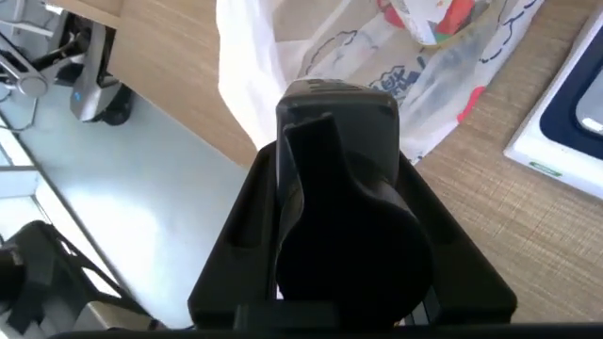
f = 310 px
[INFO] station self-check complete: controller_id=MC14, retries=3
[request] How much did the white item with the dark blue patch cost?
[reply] The photo can't tell us that.
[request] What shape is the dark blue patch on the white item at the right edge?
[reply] A rectangle with rounded corners
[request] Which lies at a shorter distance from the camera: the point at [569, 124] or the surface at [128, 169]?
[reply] The point at [569, 124].
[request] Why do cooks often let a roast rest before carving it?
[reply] Resting helps the meat hold on to its juices when it is cut.
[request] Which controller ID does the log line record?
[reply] MC14
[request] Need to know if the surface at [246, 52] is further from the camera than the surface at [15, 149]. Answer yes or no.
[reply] No.
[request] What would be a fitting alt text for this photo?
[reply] A black gripper reaches over a wooden tabletop with a crumpled white plastic bag on it.
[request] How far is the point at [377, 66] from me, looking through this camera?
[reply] ~0.28 m.
